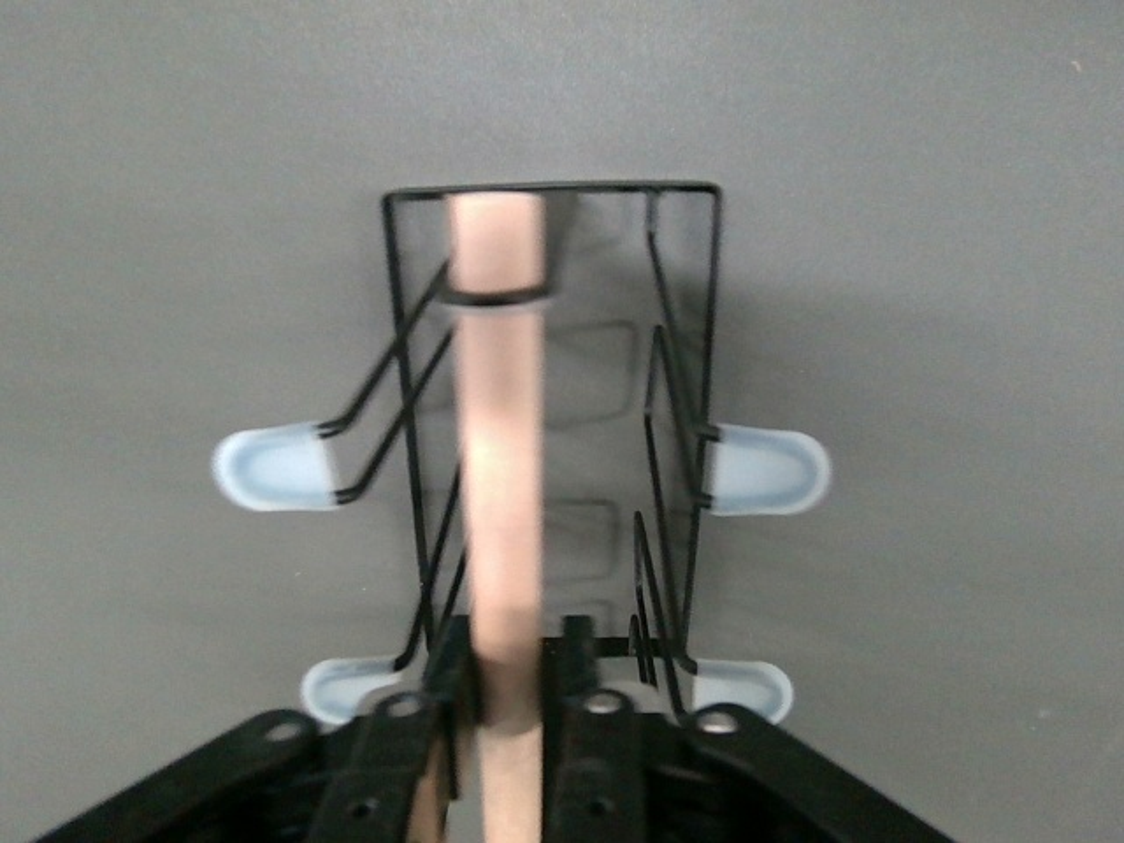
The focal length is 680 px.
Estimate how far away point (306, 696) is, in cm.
16.4
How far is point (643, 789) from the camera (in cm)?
9.3
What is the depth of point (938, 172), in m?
0.260
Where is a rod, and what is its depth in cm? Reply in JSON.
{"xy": [497, 439], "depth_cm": 12.8}
